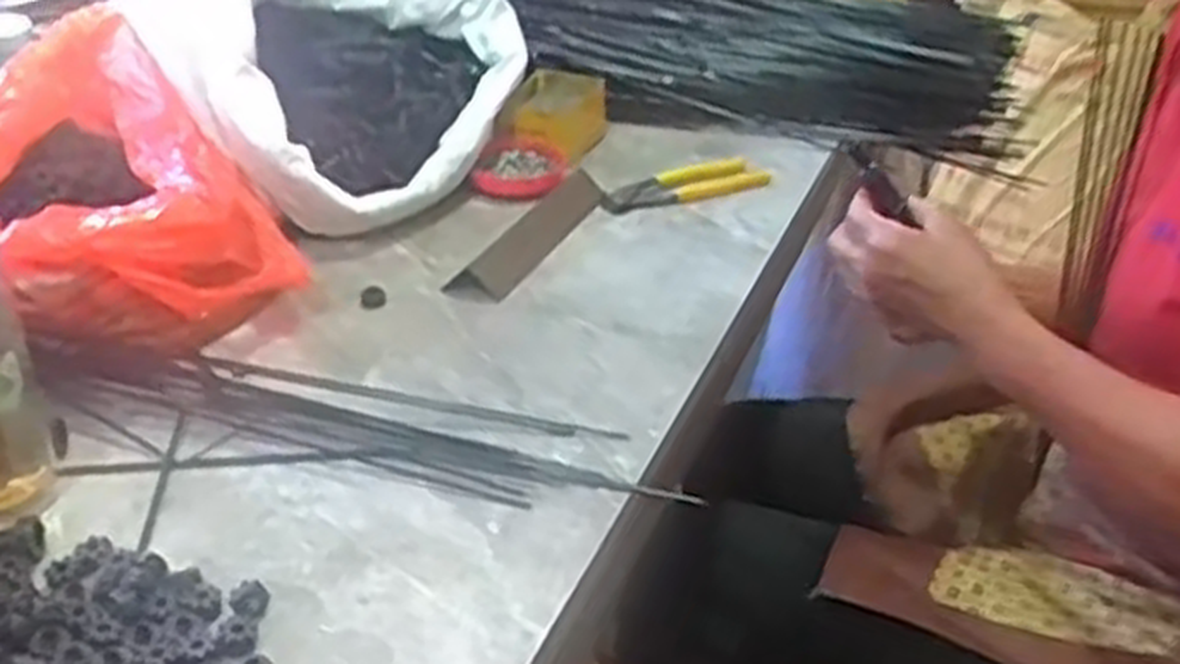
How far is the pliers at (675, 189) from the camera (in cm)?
109.4
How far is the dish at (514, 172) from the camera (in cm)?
110.0
